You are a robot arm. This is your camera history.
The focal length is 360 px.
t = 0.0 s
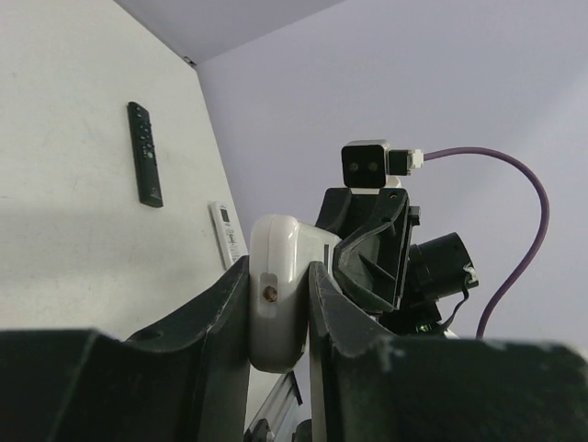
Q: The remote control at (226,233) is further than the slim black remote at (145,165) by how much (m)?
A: 0.168
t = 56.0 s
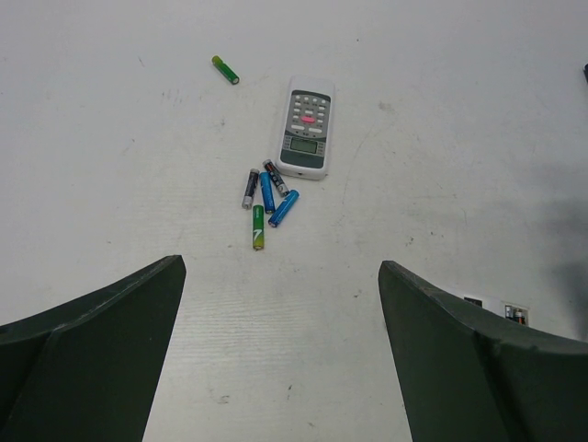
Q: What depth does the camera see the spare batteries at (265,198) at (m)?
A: 0.354
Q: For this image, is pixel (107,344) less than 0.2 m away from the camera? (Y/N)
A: Y
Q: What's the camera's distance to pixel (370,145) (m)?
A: 0.405
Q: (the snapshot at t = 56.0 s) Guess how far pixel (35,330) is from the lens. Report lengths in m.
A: 0.074
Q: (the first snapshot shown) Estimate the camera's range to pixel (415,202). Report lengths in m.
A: 0.733
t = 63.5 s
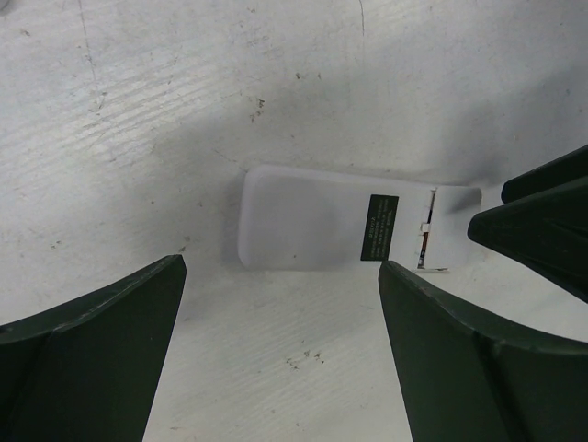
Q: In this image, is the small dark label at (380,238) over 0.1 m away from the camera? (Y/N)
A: Y
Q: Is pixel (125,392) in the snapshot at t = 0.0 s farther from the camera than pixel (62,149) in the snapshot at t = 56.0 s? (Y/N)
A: N
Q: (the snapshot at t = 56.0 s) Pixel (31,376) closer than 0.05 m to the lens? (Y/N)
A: N
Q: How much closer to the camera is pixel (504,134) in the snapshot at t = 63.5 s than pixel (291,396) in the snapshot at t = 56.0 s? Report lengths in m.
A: 0.068
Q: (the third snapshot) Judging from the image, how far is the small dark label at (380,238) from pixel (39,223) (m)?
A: 0.170
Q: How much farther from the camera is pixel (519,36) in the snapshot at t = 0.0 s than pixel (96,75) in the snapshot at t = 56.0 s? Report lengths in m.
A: 0.278
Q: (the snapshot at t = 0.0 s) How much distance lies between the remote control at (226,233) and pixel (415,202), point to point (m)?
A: 0.381
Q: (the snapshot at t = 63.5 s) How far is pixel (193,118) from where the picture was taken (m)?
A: 0.175
